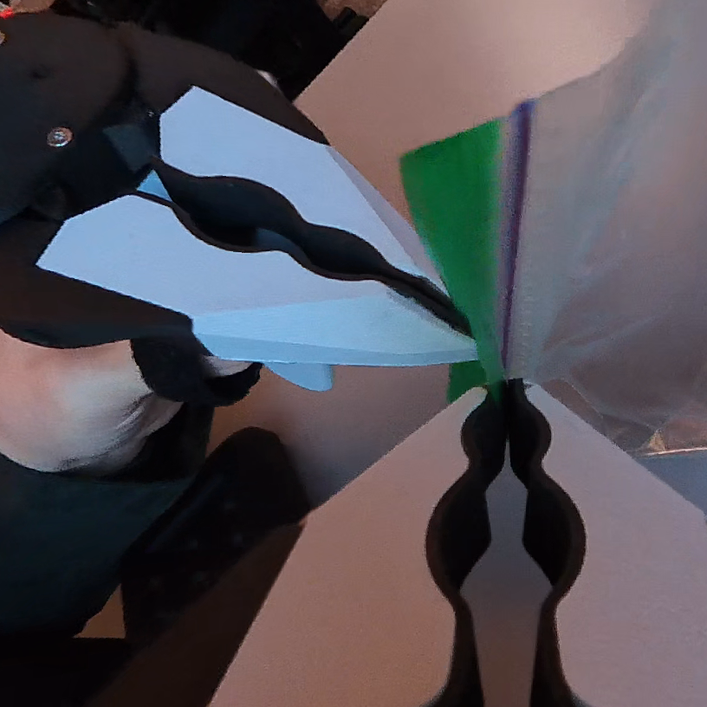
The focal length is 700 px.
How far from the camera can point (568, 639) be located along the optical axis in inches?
2.78

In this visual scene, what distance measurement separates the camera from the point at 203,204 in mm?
195

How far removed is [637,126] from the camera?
0.950ft

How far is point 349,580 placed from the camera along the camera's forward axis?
0.280ft

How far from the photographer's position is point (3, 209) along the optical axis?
0.189m

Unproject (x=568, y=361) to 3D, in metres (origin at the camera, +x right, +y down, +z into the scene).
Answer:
(0.075, 0.003, 0.230)

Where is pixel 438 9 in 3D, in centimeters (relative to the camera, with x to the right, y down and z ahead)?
(6.6, -22.3, 49.7)

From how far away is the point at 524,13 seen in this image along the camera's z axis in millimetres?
414

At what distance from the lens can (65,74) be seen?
20.7cm

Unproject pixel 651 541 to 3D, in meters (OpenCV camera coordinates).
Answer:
(0.039, 0.025, 0.083)

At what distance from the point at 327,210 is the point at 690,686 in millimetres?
136

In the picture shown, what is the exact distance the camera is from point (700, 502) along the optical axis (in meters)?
0.183

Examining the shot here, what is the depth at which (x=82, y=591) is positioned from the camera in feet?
1.140
